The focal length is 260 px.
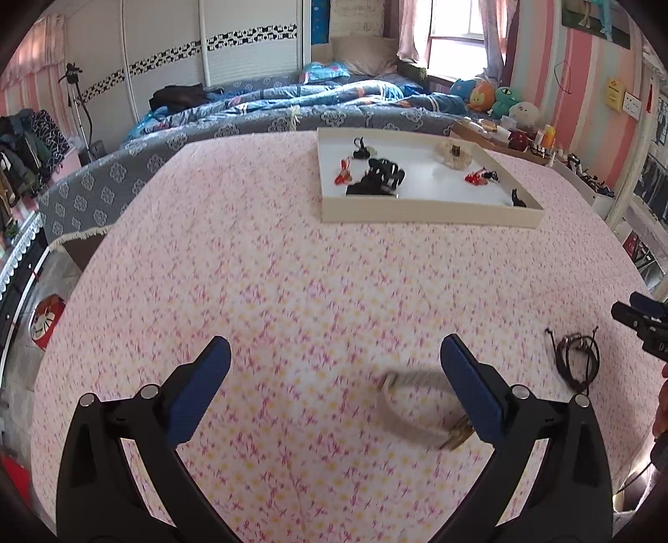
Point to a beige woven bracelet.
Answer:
[411, 396]

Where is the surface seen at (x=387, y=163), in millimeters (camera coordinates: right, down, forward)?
(71, -134, 314)

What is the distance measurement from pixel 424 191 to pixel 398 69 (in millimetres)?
2355

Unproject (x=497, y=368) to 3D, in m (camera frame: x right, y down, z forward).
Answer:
(0.135, 0.084, 0.170)

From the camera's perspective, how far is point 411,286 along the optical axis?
0.746ft

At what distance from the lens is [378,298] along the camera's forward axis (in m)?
0.218

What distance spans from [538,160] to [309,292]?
0.909 m

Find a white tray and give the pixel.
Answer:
(418, 211)

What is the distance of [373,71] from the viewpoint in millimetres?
1914

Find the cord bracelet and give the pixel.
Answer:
(578, 364)

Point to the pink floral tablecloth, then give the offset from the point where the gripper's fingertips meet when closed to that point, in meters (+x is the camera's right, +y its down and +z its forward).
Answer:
(292, 271), offset (-0.037, -0.030, 0.105)

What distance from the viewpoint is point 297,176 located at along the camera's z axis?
0.356 m

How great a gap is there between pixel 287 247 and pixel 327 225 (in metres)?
0.054

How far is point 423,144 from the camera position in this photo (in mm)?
443

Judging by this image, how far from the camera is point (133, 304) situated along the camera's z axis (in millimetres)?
198

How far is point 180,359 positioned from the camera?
169mm

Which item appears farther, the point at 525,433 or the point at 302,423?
the point at 302,423

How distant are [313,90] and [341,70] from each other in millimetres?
900

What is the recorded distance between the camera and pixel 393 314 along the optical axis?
0.206 m

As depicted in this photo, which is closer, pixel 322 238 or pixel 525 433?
pixel 525 433

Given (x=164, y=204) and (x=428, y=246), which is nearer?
(x=428, y=246)
